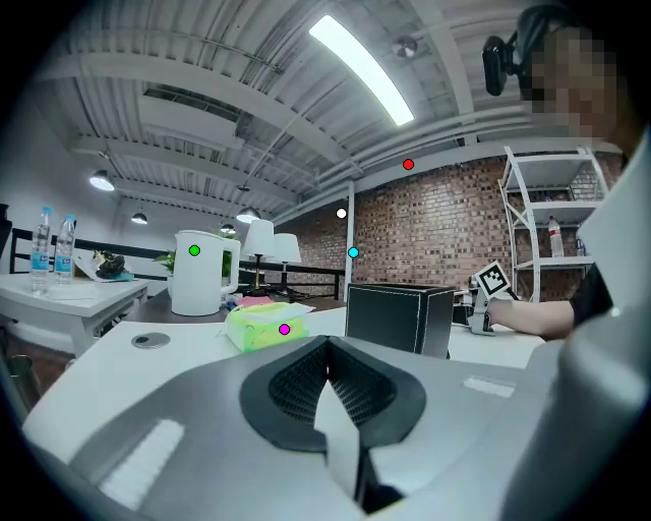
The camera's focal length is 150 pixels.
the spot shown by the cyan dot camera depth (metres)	2.56
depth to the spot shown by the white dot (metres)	2.89
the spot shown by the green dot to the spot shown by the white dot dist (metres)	2.78
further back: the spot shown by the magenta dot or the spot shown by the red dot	spot shown by the red dot
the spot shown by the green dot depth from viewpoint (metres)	0.34
